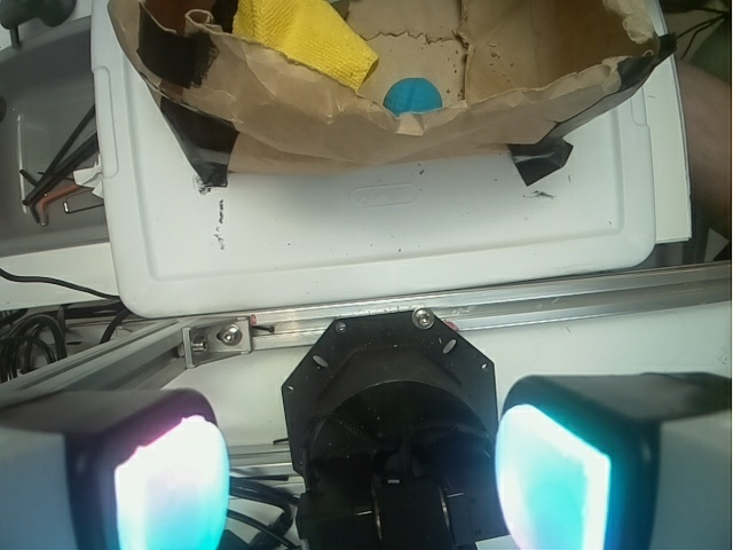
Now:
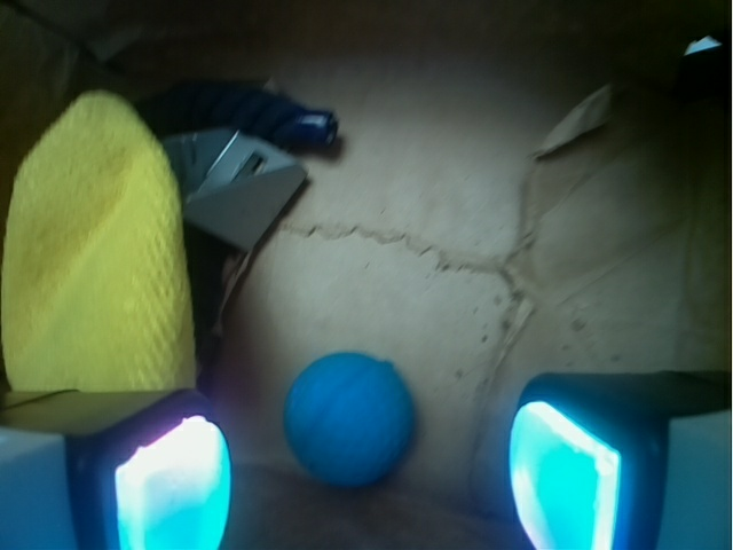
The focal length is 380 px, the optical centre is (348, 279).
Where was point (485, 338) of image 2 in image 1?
[455, 71]
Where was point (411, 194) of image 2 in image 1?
[404, 10]
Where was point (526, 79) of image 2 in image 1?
out of view
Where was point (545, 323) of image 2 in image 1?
[480, 55]
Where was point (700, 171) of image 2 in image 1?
out of view
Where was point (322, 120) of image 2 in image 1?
out of view
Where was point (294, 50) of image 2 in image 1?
out of view
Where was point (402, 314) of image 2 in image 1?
[415, 69]
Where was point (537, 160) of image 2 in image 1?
out of view
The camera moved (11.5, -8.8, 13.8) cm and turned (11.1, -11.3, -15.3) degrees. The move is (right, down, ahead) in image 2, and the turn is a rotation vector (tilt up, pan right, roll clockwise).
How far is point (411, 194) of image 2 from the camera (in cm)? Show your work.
In image 1: (404, 10)
Lens distortion: too large to triangulate
Depth ≈ 14.1 cm
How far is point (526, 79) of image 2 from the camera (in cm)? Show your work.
In image 1: out of view, so can't triangulate
Depth ≈ 13.1 cm
